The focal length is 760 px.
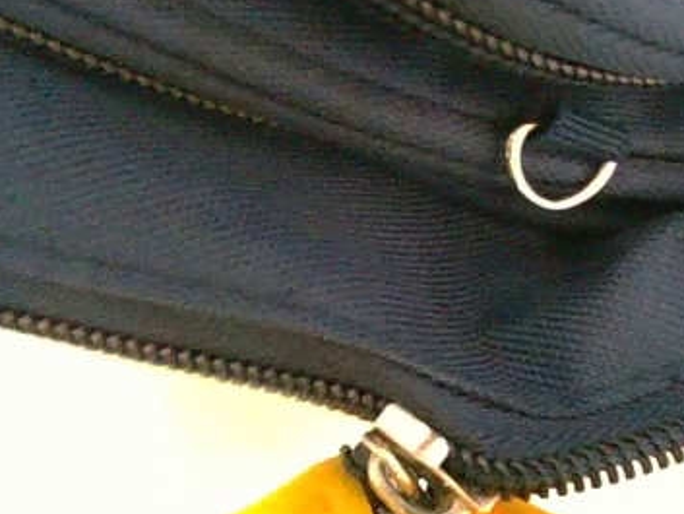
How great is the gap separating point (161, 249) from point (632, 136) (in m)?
0.058

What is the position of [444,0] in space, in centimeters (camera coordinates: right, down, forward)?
(1.0, -2.4, 7.2)

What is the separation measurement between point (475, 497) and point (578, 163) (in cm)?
4.2

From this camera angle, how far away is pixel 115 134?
90 mm

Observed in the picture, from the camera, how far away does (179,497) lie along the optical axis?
0.379ft

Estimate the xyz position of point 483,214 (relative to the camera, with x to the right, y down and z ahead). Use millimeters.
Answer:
(18, -5, 96)

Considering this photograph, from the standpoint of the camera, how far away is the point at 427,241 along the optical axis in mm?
94

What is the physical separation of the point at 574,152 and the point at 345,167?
0.028 metres

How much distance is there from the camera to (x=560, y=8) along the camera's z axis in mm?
72

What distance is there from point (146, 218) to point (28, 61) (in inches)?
0.90

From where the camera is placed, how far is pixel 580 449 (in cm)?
7.9

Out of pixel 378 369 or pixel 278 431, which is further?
pixel 278 431

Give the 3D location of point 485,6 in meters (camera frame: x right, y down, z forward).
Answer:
(0.014, -0.024, 0.072)

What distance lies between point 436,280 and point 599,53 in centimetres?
3.3

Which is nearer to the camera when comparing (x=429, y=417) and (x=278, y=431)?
(x=429, y=417)

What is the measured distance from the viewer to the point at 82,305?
0.285 feet

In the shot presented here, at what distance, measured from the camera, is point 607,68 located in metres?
0.076

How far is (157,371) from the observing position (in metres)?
0.114

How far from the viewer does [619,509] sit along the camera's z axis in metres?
0.130

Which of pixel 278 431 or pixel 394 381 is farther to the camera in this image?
pixel 278 431

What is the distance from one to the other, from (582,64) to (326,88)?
28mm
